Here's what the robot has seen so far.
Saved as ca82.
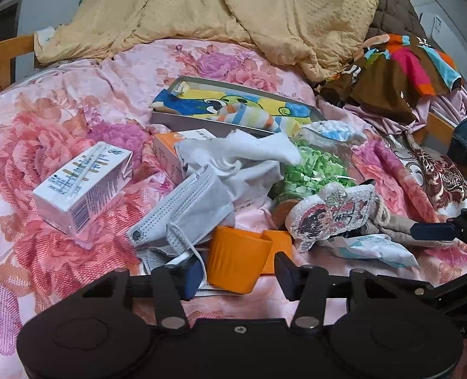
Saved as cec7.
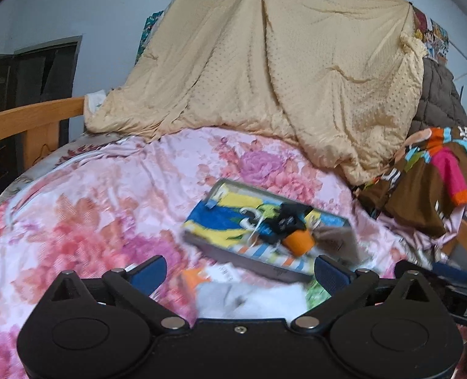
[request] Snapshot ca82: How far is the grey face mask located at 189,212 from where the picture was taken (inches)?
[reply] 5.6in
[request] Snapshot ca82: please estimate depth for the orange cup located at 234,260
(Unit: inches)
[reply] 5.6in
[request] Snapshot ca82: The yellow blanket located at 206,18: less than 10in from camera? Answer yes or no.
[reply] No
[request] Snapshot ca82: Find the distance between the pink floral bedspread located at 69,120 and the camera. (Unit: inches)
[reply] 9.7in
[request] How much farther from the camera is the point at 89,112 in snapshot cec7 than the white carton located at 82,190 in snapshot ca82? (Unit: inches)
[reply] 14.6in
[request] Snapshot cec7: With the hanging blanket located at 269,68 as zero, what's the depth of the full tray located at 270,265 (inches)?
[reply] -17.8in
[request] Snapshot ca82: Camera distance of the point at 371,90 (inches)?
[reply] 19.2in
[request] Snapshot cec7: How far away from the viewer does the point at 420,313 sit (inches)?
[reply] 1.9in
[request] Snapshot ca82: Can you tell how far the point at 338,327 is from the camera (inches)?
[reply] 2.0in
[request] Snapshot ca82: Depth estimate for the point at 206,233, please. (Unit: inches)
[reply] 5.9in
